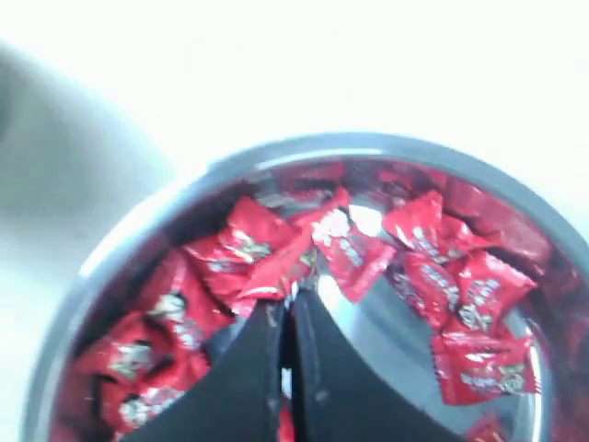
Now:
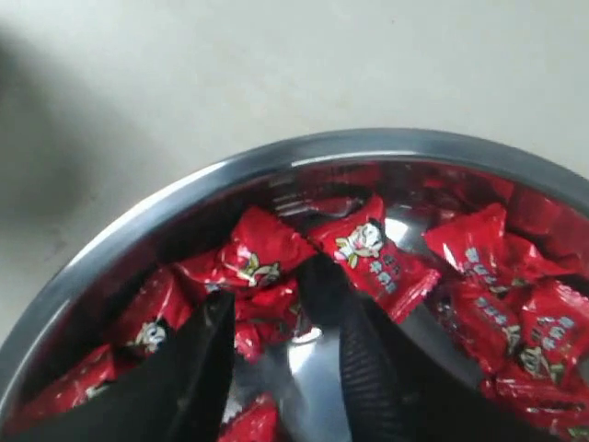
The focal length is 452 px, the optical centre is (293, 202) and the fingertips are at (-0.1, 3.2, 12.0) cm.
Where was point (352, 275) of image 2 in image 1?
[326, 253]
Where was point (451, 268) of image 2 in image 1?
[403, 244]
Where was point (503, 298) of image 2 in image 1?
[444, 266]
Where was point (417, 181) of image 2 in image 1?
[373, 175]
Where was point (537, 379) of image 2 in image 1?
[473, 331]
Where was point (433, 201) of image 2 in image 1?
[387, 190]
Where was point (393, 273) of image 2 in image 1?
[359, 250]
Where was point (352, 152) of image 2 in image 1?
[318, 152]
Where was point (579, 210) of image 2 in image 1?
[498, 196]
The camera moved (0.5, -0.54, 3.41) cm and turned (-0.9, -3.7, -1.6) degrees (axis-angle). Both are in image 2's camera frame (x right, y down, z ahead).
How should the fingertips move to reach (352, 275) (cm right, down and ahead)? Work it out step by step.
In image 1: (326, 253)
Lens distortion: small
Without the rotation = (326, 253) rotated by (0.9, 3.7, 1.6) degrees = (354, 247)
Disparity in y = 247 - 275 = -28 px
Pixels from centre = 247 - 202 = 45 px
Depth = (focal length * move down - pixels from centre * move ahead) / disparity = (452 * (-0.54) - 45 * 3.41) / (-28) = (-244.08 - 153.45) / (-28) = -397.53 / (-28) = 14.2 cm
Right of the camera = (x - centre x) * depth / focal length = (352 - 293) * 14.2 / 452 = 1.9 cm
Down from the camera = (y - centre y) * depth / focal length = (275 - 202) * 14.2 / 452 = 2.3 cm
From the fingertips = (right, down, depth) - fingertips = (1.9, 2.3, 14.2) - (-0.1, 3.2, 12.0) = (2.0, -0.9, 2.2) cm
Is that point where the fingertips would close? no
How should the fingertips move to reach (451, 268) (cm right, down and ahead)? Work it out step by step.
In image 1: (403, 244)
Lens distortion: small
Without the rotation = (403, 244) rotated by (0.9, 3.7, 1.6) degrees = (433, 241)
Disparity in y = 241 - 268 = -27 px
Pixels from centre = 241 - 202 = 39 px
Depth = (focal length * move down - pixels from centre * move ahead) / disparity = (452 * (-0.54) - 39 * 3.41) / (-27) = (-244.08 - 132.99) / (-27) = -377.07 / (-27) = 14.0 cm
Right of the camera = (x - centre x) * depth / focal length = (451 - 293) * 14.0 / 452 = 4.9 cm
Down from the camera = (y - centre y) * depth / focal length = (268 - 202) * 14.0 / 452 = 2.0 cm
From the fingertips = (right, down, depth) - fingertips = (4.9, 2.0, 14.0) - (-0.1, 3.2, 12.0) = (5.0, -1.2, 2.0) cm
Is that point where the fingertips would close? no
